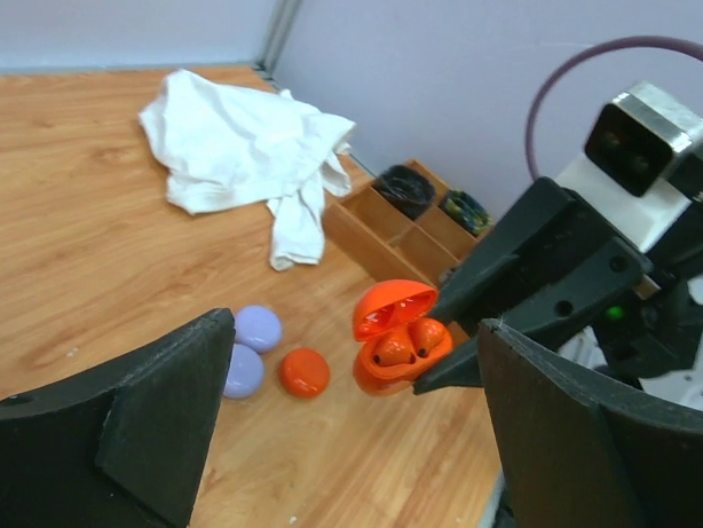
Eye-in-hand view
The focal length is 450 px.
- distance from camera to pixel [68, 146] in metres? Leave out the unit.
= 0.489
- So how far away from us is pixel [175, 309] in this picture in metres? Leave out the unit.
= 0.419
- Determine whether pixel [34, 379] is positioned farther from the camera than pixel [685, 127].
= yep
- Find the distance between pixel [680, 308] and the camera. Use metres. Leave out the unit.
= 0.295
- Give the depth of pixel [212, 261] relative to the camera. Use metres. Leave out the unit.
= 0.478
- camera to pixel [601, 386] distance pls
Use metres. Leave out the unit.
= 0.086
